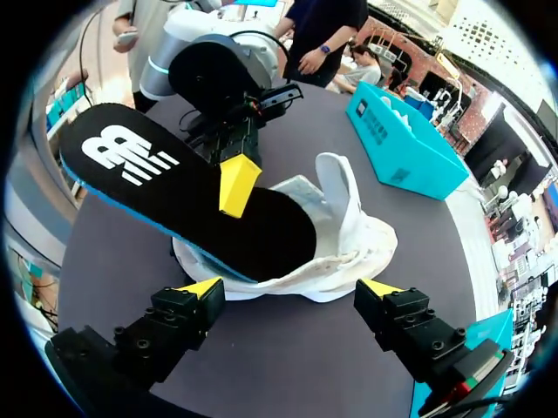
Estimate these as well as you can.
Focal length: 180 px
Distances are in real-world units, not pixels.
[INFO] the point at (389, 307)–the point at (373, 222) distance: 179 millimeters
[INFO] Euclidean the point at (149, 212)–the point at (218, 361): 193 millimeters
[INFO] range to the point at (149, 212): 71 millimeters
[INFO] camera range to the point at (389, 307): 67 millimeters
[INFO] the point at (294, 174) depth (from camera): 332 millimeters
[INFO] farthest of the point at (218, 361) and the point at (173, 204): the point at (218, 361)
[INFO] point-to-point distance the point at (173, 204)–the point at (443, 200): 684 millimeters
